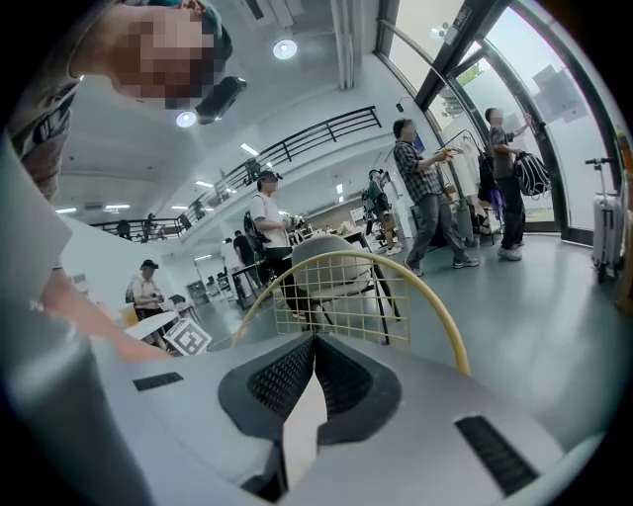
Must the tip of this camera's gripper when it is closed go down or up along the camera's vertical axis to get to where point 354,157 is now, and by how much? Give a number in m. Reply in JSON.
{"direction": "up", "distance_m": 2.554}

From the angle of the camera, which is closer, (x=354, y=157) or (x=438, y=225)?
(x=438, y=225)

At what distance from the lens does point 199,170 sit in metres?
4.41

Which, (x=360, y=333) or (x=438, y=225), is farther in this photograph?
(x=438, y=225)

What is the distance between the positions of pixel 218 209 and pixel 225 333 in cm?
355.1

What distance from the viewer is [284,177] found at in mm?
3522

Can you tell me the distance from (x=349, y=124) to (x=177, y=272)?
7.20 m

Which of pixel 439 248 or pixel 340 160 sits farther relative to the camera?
pixel 340 160

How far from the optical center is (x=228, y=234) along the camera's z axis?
13.575 feet

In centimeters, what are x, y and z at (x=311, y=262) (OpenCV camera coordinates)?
(-1.3, 2.3, 40.6)

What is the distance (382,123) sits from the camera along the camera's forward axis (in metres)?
3.01

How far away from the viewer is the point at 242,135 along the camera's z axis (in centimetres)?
384.4

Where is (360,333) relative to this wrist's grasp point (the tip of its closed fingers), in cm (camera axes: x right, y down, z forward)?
(34.8, 55.3, 92.1)

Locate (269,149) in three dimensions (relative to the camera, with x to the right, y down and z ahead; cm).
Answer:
(-131.4, -298.1, 361.5)

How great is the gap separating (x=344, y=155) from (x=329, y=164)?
0.44 metres

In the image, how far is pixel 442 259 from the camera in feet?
5.41

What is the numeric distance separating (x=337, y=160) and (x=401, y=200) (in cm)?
184.6

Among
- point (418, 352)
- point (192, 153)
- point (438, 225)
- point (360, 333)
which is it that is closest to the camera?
point (418, 352)

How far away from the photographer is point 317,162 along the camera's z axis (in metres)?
3.35

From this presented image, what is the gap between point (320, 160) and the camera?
333.3 cm

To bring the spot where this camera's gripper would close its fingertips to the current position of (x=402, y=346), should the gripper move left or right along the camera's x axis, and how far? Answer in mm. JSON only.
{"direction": "right", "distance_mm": 555}

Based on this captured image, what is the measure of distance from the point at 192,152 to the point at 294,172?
12.774 feet

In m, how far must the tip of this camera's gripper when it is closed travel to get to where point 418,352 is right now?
1.00

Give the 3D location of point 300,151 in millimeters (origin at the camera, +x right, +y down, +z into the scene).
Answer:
(-422, -2791, 3553)

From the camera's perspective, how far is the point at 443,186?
6.766 feet

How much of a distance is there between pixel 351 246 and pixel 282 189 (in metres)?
3.73

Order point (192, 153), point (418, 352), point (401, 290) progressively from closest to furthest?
point (418, 352) → point (401, 290) → point (192, 153)
